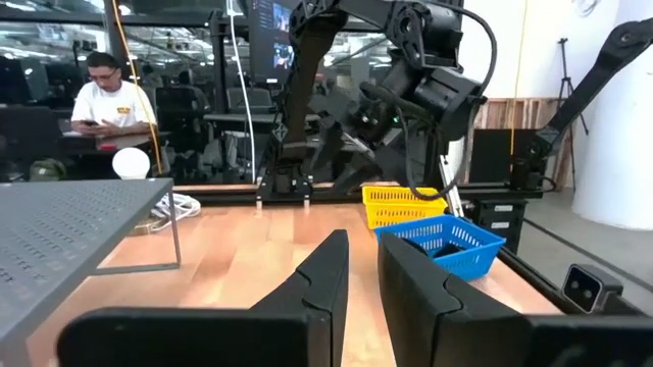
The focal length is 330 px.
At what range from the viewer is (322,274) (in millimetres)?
73

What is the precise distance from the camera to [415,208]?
62.5cm

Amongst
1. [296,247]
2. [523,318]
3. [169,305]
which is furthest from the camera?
[296,247]

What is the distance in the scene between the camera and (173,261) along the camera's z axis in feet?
1.70

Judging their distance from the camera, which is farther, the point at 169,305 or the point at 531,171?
the point at 531,171

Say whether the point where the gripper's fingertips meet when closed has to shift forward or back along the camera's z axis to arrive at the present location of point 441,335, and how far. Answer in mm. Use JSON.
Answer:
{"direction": "back", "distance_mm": 51}

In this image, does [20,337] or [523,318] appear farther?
[20,337]

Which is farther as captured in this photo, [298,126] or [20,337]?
[298,126]

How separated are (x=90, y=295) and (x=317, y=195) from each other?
0.47 metres

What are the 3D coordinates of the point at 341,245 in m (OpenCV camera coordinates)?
(0.003, 0.016, 0.093)

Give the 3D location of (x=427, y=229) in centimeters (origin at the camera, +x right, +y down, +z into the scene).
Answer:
(16.2, 6.8, 54.7)

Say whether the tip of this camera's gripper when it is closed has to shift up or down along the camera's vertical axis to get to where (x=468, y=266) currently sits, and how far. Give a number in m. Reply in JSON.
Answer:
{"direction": "down", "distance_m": 0.091}

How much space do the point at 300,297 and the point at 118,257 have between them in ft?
1.90

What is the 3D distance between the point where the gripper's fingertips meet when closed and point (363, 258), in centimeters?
43.7

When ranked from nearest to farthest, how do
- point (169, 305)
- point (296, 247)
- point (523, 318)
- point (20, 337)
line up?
point (523, 318) < point (20, 337) < point (169, 305) < point (296, 247)

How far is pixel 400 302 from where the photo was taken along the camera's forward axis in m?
0.08

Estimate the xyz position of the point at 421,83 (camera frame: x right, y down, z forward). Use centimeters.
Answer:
(11.2, -12.7, 39.7)

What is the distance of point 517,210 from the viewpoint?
79.3cm

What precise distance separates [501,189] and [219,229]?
0.66m

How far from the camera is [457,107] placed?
1.253ft

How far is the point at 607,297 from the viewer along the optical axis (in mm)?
363

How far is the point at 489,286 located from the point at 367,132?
10.81 inches

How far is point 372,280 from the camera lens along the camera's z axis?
0.47 m

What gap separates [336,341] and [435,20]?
0.41 m

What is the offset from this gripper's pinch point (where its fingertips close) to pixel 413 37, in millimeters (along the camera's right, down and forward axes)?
(88, -196, 274)

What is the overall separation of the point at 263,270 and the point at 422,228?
0.861 ft

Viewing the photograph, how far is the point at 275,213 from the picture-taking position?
71.6cm
